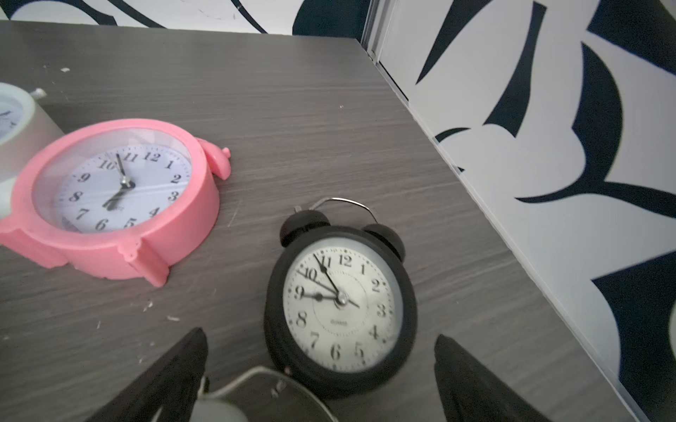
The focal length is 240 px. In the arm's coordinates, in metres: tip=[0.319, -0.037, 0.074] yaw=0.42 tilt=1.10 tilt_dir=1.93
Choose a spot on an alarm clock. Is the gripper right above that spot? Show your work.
Alarm clock: at (341, 311)
Going straight down, the gripper lands at: (322, 356)
Offset right in the picture ≈ 0.010 m
Offset up in the picture ≈ 0.021 m
Picture right, in the arm's axes = (cos(yaw), sin(yaw)) = (cos(0.42), sin(0.42)) = (0.913, 0.408)
Picture up, in the arm's axes = (-sin(yaw), cos(yaw)) = (-0.408, 0.913)
Move = offset right × picture right + offset up × picture up = 0.010 × (0.913, 0.408) + 0.021 × (-0.408, 0.913) = (0.001, 0.023) m
Goal = tip + move = (0.319, -0.037) + (0.001, 0.023) = (0.320, -0.014) m
Distance to move = √(0.001² + 0.023²) = 0.023 m
Lined up (within 0.02 m)? 0.023 ≥ 0.02, so no
